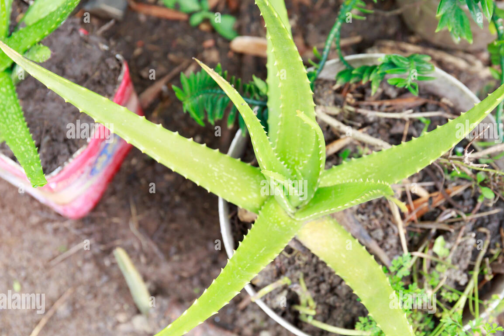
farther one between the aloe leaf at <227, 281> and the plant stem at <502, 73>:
The plant stem.
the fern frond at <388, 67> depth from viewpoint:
56 cm.
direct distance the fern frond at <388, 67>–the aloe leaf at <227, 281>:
24 cm.
